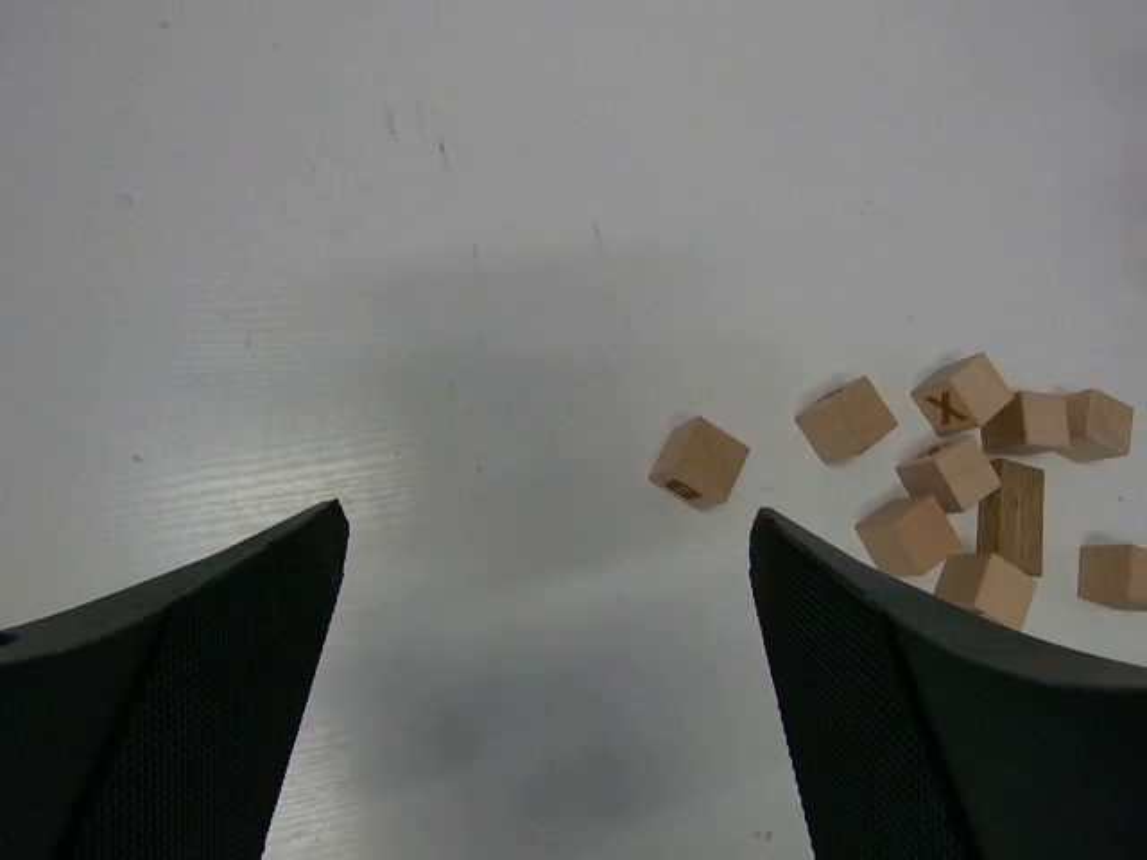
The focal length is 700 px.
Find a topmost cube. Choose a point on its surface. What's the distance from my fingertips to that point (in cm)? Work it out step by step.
Where the fingertips would meet: at (543, 517), depth: about 14.9 cm
Topmost cube: at (965, 393), depth: about 36.0 cm
Forward = object depth - fingertip depth = 36.0 - 14.9 = 21.1 cm
Right of the fingertips: about 21.0 cm
Down from the fingertips: about -3.9 cm
Total distance = sqrt(forward^2 + right^2 + down^2) = sqrt(21.1^2 + 21.0^2 + (-3.9)^2) = 30.0 cm
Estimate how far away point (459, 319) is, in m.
0.331
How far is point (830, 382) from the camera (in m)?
0.376
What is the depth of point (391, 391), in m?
0.317
